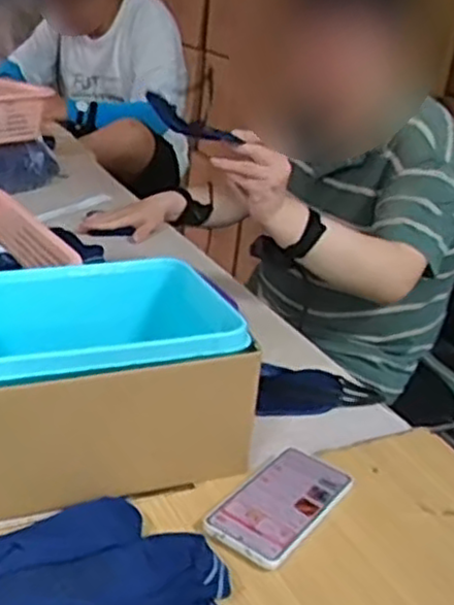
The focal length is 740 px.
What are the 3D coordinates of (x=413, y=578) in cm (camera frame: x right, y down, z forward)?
(16.6, 24.9, 67.4)

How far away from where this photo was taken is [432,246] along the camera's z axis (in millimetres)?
1225

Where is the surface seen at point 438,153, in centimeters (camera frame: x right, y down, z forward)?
(32.4, -23.0, 120.3)

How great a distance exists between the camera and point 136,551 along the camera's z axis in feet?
2.00

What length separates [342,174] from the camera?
1.34 metres

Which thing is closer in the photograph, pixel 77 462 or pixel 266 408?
pixel 77 462

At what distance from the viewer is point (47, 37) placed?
2.28 meters

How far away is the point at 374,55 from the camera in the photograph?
1142mm

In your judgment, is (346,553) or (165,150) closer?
(346,553)

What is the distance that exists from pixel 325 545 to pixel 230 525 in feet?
0.29

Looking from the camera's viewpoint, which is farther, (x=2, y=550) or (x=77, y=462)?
(x=77, y=462)

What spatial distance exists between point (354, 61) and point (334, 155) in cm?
19.4

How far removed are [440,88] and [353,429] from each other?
1.73 metres

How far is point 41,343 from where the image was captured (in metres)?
0.79

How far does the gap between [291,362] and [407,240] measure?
12.16 inches

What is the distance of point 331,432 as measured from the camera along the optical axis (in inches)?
34.75

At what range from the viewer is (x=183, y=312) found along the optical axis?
2.563ft

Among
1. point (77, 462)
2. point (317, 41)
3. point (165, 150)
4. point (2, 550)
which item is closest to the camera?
point (2, 550)

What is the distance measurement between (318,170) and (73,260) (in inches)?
23.06

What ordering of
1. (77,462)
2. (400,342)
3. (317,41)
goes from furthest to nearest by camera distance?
(400,342)
(317,41)
(77,462)

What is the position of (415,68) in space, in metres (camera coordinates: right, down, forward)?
(0.267, -0.334, 1.116)

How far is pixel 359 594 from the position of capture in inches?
25.39

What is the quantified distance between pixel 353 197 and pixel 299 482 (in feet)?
2.32
